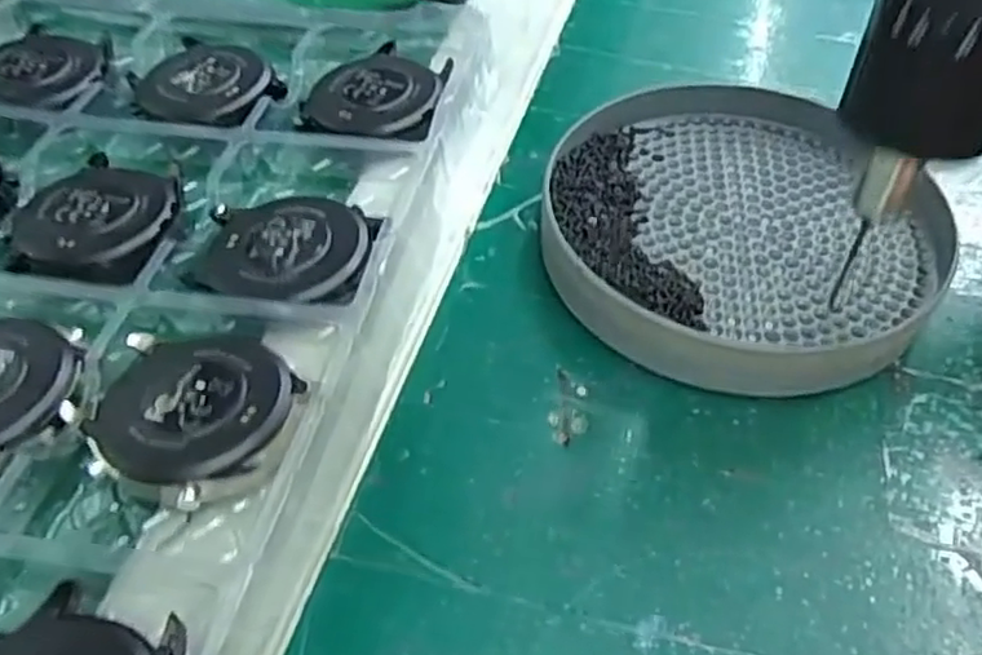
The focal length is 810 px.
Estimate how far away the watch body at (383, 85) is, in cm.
26.7
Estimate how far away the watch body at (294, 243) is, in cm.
22.2
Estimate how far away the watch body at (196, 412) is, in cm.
18.8
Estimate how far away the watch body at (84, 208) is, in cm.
23.5
